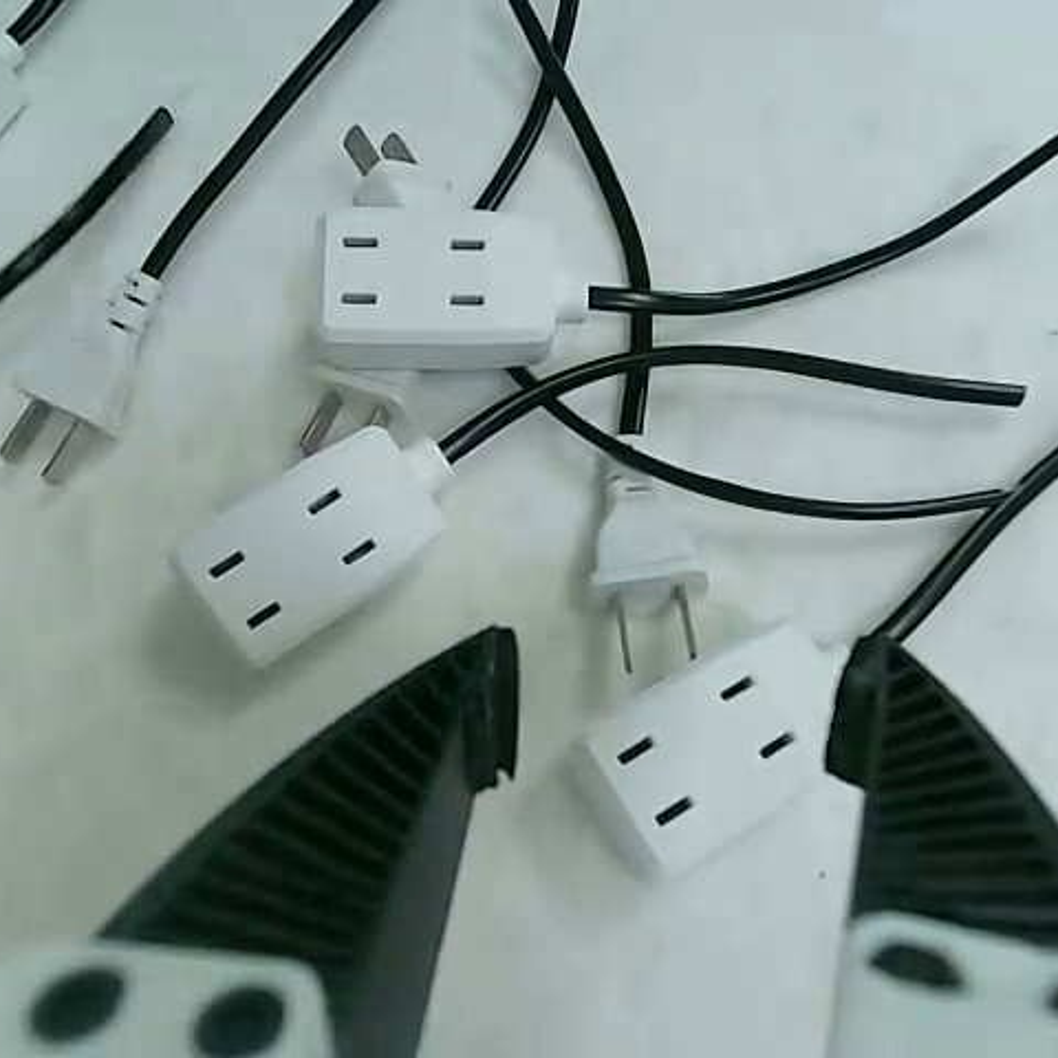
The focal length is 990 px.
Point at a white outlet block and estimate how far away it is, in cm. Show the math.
Location: (708, 748)
Edge pixels: (684, 671), (772, 815)
Apparent size = √((772 − 684)² + (815 − 671)²) = 169 px
Actual size ≈ 2.9 cm
Distance from the camera = focal length × actual size ÷ apparent size = 990 × 2.9 ÷ 169 = 17.0 cm
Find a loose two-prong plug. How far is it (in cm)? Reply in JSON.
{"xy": [646, 552], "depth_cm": 20.0}
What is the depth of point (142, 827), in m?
0.199
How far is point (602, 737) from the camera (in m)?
0.177
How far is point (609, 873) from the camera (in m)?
0.190
